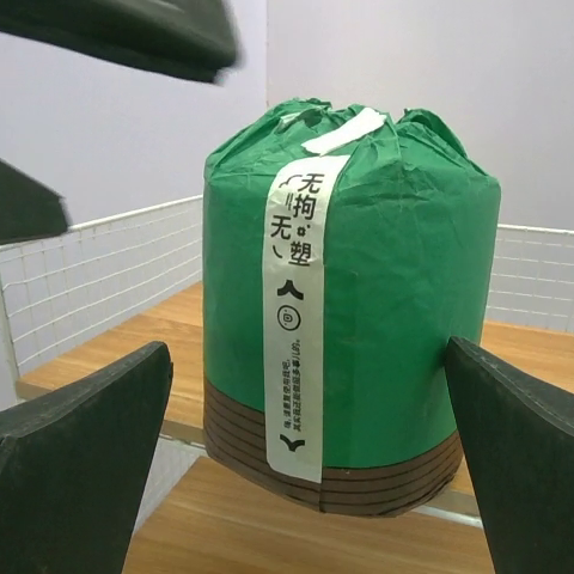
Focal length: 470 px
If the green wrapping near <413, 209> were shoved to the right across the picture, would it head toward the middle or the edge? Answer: The edge
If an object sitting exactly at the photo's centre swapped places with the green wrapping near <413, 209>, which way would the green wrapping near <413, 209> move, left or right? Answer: Left
